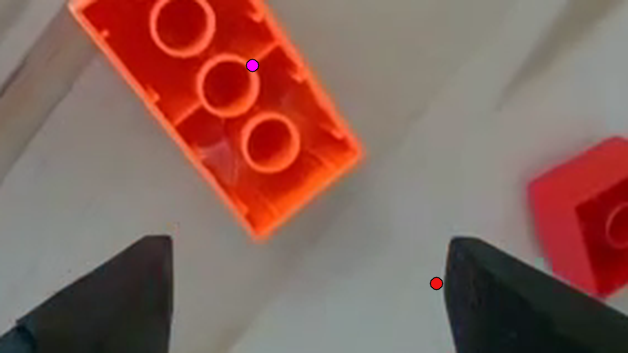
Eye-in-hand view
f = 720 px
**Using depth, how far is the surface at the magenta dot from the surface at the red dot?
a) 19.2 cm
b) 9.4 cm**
b

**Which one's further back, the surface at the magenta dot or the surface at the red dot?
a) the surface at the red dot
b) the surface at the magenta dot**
a

